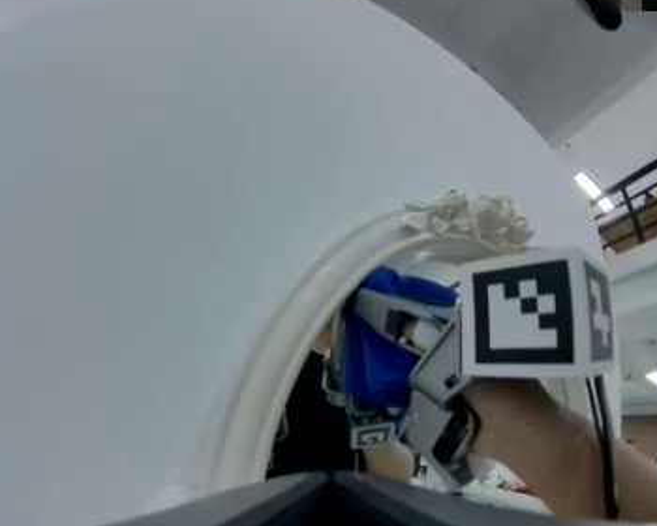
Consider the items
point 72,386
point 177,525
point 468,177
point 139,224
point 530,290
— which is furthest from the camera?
point 468,177

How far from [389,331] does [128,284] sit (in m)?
0.227

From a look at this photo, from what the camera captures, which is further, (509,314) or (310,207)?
(310,207)

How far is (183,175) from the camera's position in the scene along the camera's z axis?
0.280 m

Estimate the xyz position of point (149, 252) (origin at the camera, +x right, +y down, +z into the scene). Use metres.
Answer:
(-0.162, -0.015, 0.236)

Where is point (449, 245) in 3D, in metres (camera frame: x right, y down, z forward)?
(0.149, -0.026, 0.343)

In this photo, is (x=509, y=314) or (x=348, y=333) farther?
(x=348, y=333)

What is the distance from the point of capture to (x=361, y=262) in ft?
0.912

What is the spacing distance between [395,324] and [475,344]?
7.6 cm

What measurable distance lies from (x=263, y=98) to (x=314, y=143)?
0.109 m

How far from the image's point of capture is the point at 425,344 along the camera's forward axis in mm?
181

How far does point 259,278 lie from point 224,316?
46 mm

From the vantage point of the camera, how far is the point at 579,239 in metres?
0.557

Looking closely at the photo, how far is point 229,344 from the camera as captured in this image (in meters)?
0.221

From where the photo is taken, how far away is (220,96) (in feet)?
1.174

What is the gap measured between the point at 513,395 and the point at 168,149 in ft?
1.274

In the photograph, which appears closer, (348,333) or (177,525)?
(177,525)

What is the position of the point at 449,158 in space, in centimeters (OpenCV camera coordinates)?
(19.1, -17.3, 44.3)

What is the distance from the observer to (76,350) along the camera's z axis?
18.7cm

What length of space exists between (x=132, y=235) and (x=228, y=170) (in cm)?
11.7

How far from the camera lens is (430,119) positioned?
0.487m

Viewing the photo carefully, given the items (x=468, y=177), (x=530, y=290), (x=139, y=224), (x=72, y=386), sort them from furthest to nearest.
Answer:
(x=468, y=177) > (x=139, y=224) > (x=72, y=386) > (x=530, y=290)

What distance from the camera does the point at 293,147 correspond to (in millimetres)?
335
